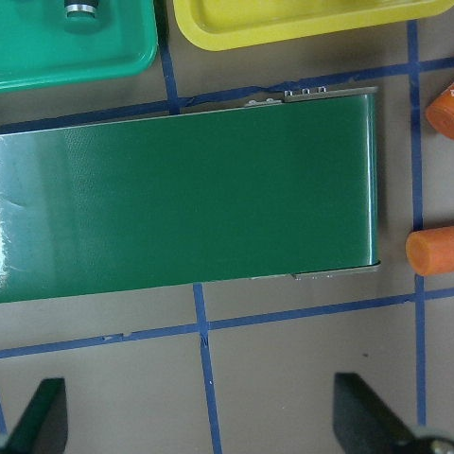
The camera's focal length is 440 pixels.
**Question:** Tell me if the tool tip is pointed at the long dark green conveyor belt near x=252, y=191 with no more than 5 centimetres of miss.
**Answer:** no

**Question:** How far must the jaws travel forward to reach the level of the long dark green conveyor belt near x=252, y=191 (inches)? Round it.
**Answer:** around 9 inches

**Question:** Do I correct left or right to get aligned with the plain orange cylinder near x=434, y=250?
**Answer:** right

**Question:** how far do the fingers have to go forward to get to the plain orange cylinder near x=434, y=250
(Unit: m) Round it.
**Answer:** around 0.27 metres

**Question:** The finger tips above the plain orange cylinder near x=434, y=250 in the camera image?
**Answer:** no

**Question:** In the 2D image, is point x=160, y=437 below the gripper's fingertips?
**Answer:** yes

